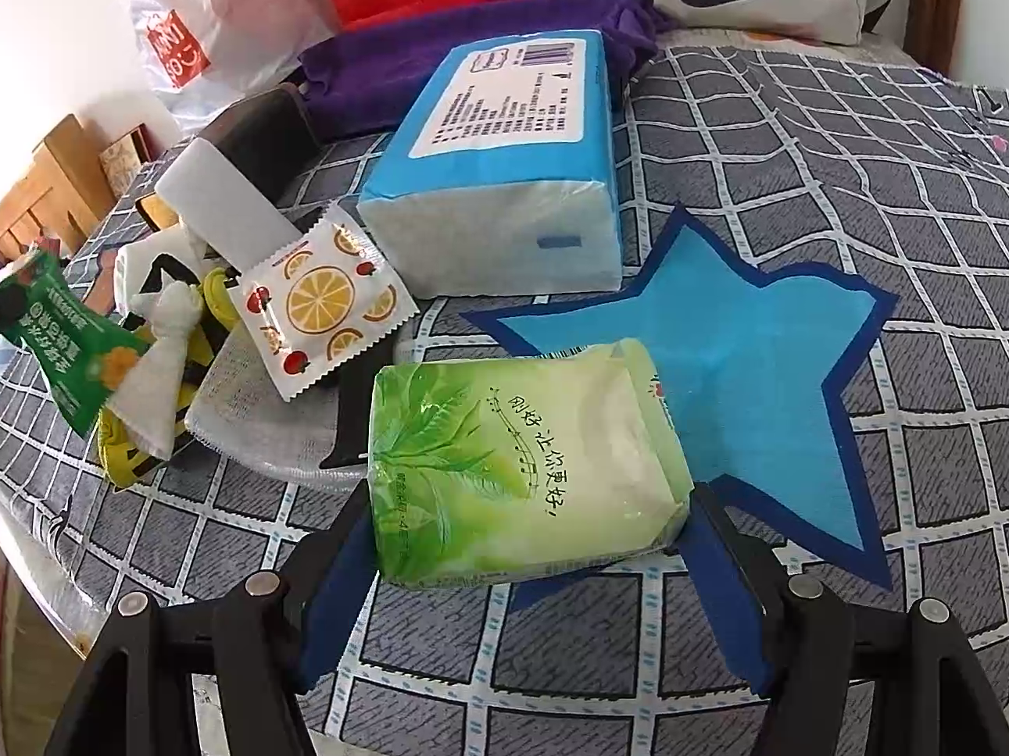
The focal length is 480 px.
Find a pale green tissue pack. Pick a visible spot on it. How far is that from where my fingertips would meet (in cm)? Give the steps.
Where the fingertips would meet: at (538, 495), depth ~ 12.9 cm
Pale green tissue pack: at (505, 471), depth ~ 10.4 cm
Forward = object depth - fingertip depth = 10.4 - 12.9 = -2.5 cm
Right of the fingertips ~ -0.8 cm
Down from the fingertips ~ -1.3 cm
Straight-line distance = sqrt(forward**2 + right**2 + down**2) = sqrt((-2.5)**2 + (-0.8)**2 + (-1.3)**2) = 2.9 cm
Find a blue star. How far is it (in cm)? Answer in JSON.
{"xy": [756, 354], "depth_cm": 15.0}
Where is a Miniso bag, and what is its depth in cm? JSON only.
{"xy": [222, 30], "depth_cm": 33.0}
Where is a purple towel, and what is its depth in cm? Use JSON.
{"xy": [409, 51], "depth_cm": 40.1}
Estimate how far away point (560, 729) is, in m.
0.098
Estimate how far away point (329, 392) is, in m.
0.174
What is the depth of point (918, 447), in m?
0.120
